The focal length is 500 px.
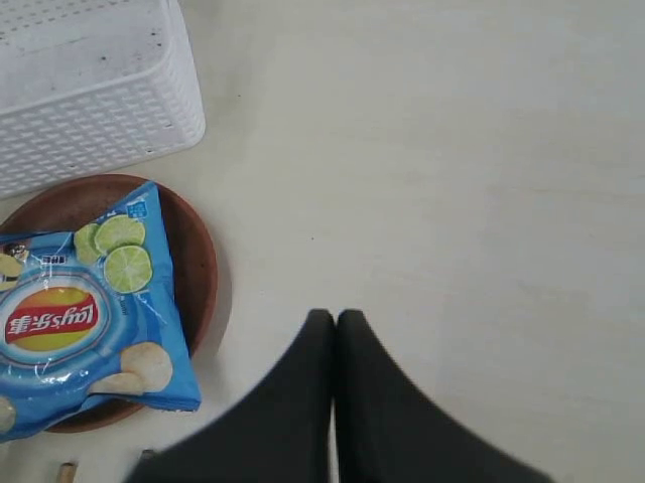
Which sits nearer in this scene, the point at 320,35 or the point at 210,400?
the point at 210,400

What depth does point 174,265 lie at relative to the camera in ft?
0.984

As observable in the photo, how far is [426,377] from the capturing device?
0.276m

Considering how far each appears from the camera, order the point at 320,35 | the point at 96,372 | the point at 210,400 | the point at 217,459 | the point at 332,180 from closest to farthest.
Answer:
the point at 217,459
the point at 96,372
the point at 210,400
the point at 332,180
the point at 320,35

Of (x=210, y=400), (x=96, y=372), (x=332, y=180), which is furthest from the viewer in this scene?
(x=332, y=180)

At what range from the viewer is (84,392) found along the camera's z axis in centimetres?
24.0

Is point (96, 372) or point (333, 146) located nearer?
point (96, 372)

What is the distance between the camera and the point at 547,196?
30.5 centimetres

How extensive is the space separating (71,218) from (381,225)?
196 millimetres

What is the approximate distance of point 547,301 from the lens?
28.5 cm

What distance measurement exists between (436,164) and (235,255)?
0.140 meters

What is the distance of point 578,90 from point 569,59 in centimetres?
2.4

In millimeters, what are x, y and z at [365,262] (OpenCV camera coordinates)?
(26, 25, 300)

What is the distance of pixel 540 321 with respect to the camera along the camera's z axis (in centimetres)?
28.1

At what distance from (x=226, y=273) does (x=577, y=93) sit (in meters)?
0.254

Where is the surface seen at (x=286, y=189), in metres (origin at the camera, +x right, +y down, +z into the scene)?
(-0.022, -0.020, 0.320)

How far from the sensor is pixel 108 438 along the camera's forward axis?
0.278 meters

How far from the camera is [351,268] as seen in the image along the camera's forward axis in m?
0.300

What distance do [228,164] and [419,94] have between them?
0.137m

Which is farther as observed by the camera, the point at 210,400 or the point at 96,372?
the point at 210,400

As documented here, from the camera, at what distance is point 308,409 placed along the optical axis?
0.241 ft

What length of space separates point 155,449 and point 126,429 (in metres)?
0.021

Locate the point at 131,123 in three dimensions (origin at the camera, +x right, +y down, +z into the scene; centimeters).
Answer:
(-11.0, -5.7, 29.0)
